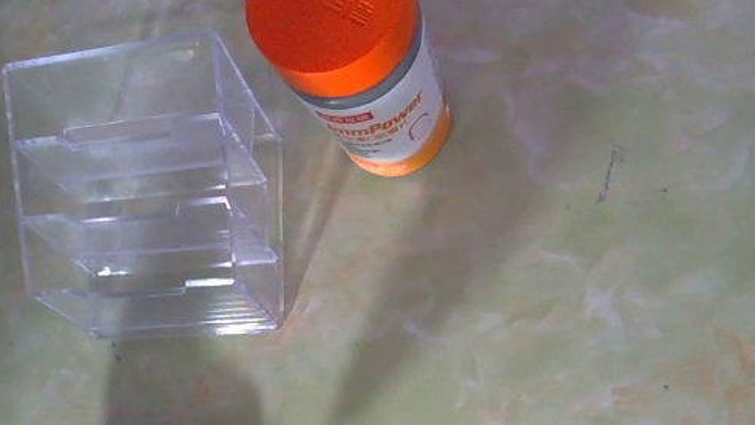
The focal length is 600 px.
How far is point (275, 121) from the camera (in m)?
0.297
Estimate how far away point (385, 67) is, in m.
0.186
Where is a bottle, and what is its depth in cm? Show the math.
Pixel: (332, 5)
Edge pixels: (279, 72), (423, 24)
Span in the image = sqrt((423 - 279)**2 + (72 - 24)**2) = 152 px
Actual span ~ 4.9 cm
Depth = focal length * actual span / span in the image = 600 * 4.9 / 152 = 19.3 cm
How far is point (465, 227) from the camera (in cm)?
27.1
